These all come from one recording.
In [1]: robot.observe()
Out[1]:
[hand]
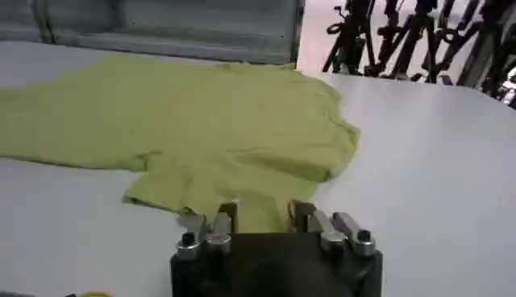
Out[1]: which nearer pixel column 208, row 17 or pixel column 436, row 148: pixel column 436, row 148
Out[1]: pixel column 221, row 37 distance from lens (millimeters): 1076
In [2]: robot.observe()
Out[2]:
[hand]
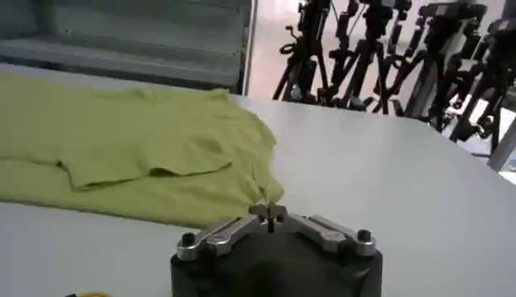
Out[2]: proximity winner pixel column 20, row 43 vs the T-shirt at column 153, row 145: T-shirt at column 153, row 145
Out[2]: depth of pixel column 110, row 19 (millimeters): 1217
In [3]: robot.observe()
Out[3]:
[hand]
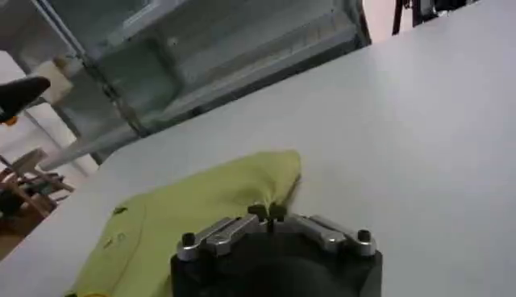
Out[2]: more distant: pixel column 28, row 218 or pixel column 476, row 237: pixel column 476, row 237
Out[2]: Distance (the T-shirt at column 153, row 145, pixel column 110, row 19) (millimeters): 1215
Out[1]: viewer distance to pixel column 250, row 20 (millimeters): 1237
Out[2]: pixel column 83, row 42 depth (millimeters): 1133
